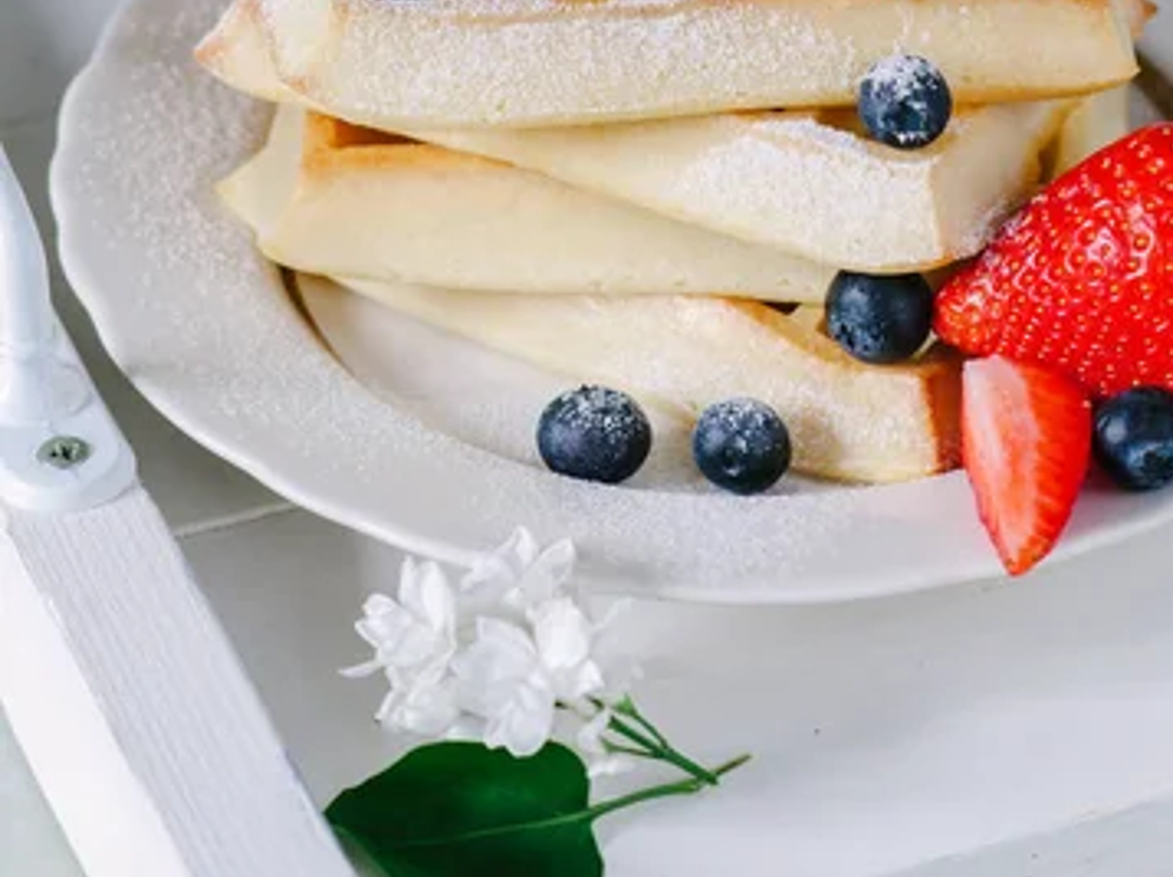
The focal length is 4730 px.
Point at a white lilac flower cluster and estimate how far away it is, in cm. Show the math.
Position in the image: (497, 652)
Endpoints: (359, 625), (629, 678)
Span in the image = √((629 - 359)² + (678 - 625)²) = 275 px
Physical span ≈ 3.2 cm
Distance = focal length × physical span / span in the image = 4730 × 3.2 / 275 = 55.0 cm
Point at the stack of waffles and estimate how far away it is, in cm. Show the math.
Position in the image: (688, 136)
Endpoints: (228, 182), (1128, 77)
Span in the image = √((1128 - 228)² + (182 - 77)²) = 906 px
Physical span ≈ 11.3 cm
Distance = focal length × physical span / span in the image = 4730 × 11.3 / 906 = 59.0 cm
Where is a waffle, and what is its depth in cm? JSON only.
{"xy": [721, 37], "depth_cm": 57.9}
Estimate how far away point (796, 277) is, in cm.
59.1
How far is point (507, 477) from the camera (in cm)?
56.7
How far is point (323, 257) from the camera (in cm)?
59.6
